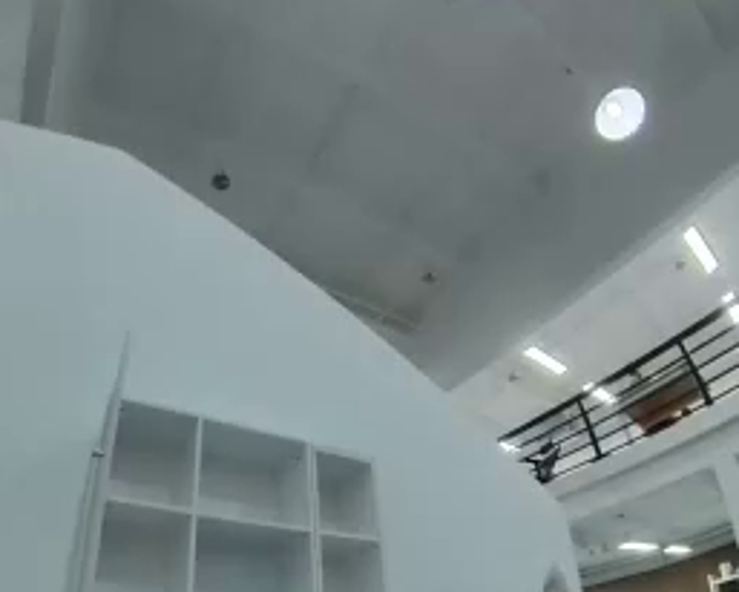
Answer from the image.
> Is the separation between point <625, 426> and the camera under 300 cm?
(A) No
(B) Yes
A
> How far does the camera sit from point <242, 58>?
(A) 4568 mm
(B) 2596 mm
A
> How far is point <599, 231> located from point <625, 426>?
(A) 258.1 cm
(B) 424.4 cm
A
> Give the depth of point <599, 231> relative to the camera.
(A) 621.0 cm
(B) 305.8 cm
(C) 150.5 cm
A
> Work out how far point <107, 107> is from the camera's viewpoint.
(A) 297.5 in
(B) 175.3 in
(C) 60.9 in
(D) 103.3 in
B
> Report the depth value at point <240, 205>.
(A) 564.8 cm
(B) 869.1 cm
A
